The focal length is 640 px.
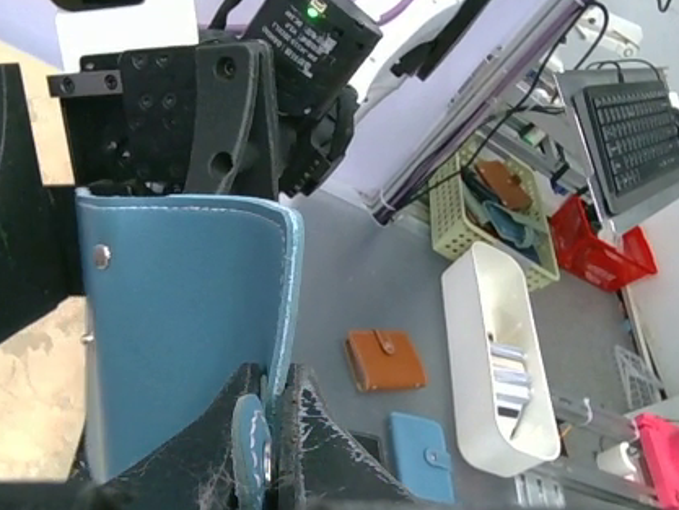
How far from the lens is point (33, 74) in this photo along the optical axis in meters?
0.80

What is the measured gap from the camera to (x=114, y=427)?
0.16 m

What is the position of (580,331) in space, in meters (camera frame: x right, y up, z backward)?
(1.029, -0.328, -2.738)

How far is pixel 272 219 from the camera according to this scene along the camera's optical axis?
0.450ft

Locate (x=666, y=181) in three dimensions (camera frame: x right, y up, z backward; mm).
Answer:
(441, 99, -870)

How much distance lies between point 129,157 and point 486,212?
2.936ft

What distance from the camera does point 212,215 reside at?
148 millimetres

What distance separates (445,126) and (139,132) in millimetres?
716

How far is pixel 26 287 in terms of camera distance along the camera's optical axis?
0.24 m

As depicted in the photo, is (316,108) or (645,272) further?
(645,272)

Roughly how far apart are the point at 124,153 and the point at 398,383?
23.27 inches

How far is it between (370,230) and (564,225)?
226.3 centimetres

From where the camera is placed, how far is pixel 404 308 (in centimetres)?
91.5

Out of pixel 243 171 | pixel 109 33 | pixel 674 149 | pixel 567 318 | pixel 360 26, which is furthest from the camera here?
pixel 567 318

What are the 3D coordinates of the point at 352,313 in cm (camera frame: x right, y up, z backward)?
(1.7, -7.8, -84.6)

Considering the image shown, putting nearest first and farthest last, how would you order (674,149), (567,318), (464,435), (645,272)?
(464,435) → (674,149) → (567,318) → (645,272)

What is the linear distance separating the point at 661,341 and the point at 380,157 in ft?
7.99

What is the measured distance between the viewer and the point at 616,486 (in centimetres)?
90.3

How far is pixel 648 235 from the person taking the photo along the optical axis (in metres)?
3.17

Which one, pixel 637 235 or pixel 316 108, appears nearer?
pixel 316 108

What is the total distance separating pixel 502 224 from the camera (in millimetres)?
1075

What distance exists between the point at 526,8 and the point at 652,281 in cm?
262.0

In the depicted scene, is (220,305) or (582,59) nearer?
(220,305)
